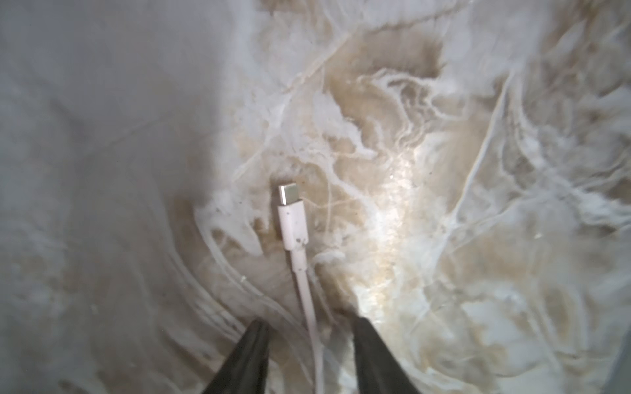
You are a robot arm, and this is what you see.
camera depth of point 466,306 - 10.0 cm
camera depth of point 539,106 - 8.8 cm
camera depth of point 303,272 - 9.3 cm
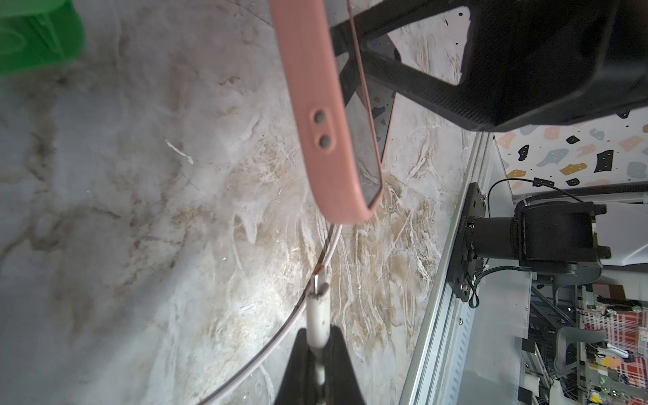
camera depth of point 145,101 - 12.1 cm
camera depth of point 227,311 - 14.2 cm
camera depth of point 187,119 - 13.3 cm
